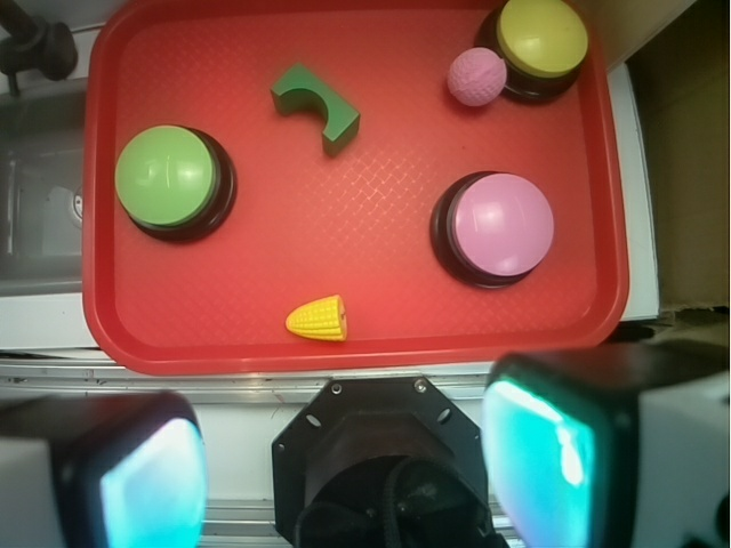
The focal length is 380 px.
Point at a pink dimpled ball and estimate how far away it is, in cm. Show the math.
Pixel: (476, 77)
Endpoints: (456, 100), (496, 54)
Span in pixels = sqrt((496 - 456)^2 + (100 - 54)^2) = 61 px
Real span ≈ 4.4 cm
Distance from the camera = focal length * real span / span in pixels = 380 * 4.4 / 61 = 27.4 cm
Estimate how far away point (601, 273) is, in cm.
29.9
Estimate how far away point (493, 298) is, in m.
0.30
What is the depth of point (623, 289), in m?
0.29
